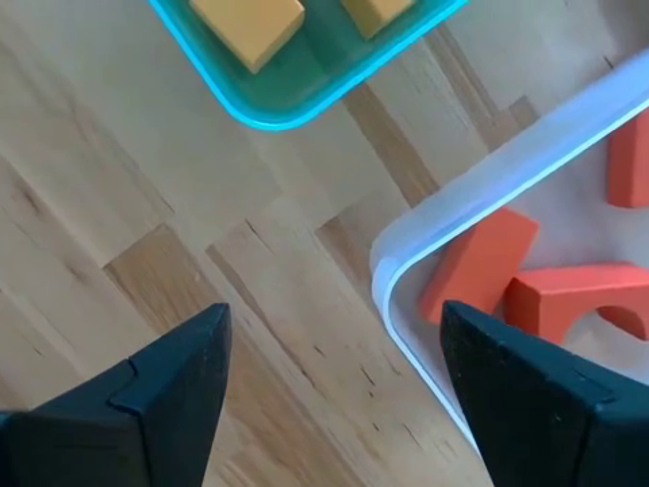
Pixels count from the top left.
From the viewpoint of the camera, is the teal bin at 325,61 to the right or left of the orange block at 622,290? Left.
With respect to the picture, does the teal bin at 325,61 head down or up to reach the orange block at 622,290? Down.
Is advancing the gripper 3.8 inches enough to take its fingertips past the orange block at 622,290? Write 1 for yes and 0 for no. 1
